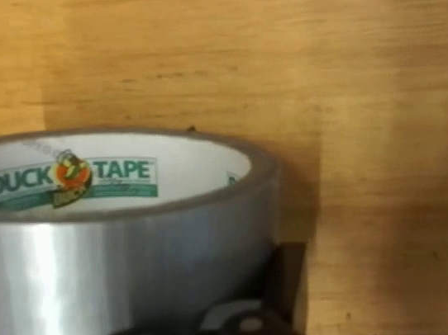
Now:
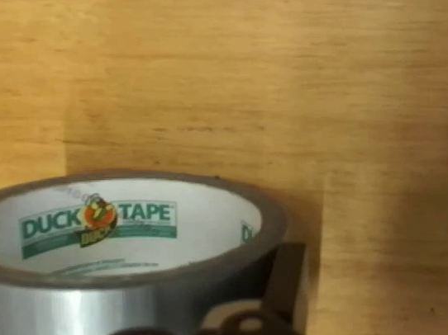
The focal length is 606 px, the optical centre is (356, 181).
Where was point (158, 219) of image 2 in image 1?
[136, 178]
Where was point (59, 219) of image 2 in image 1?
[29, 176]
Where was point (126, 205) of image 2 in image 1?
[101, 163]
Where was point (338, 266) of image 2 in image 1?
[330, 213]
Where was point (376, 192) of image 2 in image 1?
[362, 128]
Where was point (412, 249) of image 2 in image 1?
[406, 188]
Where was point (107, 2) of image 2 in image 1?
out of view
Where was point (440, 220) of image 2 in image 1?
[434, 153]
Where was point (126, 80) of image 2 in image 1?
[87, 30]
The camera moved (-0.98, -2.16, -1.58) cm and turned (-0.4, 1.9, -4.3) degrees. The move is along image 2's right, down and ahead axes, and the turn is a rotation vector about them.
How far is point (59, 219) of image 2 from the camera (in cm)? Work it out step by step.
Match in image 1: (29, 176)
Lens distortion: small
Corrected for the turn = (29, 176) rotated by (0.4, -1.9, 4.3) degrees = (4, 146)
Parallax in y = 146 - 219 = -73 px
Pixels from centre = 146 - 181 = -35 px
Depth = (focal length * move down - pixels from centre * move ahead) / parallax = (606 * (-2.16) - (-35) * (-1.58)) / (-73) = (-1308.96 - 55.3) / (-73) = -1364.26 / (-73) = 18.7 cm
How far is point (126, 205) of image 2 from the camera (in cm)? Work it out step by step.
Match in image 1: (101, 163)
Lens distortion: small
Corrected for the turn = (101, 163) rotated by (0.4, -1.9, 4.3) degrees = (79, 138)
Parallax in y = 138 - 205 = -67 px
Pixels from centre = 138 - 181 = -43 px
Depth = (focal length * move down - pixels from centre * move ahead) / parallax = (606 * (-2.16) - (-43) * (-1.58)) / (-67) = (-1308.96 - 67.94) / (-67) = -1376.9 / (-67) = 20.6 cm
